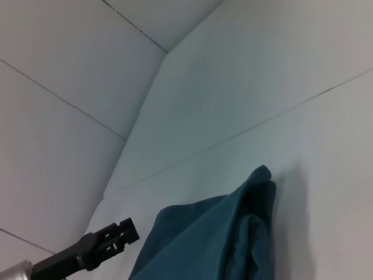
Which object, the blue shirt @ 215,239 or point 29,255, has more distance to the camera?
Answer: Point 29,255
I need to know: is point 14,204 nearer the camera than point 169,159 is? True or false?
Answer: False
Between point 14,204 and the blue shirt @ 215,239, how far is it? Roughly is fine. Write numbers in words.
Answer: Six hundred eighty-three millimetres
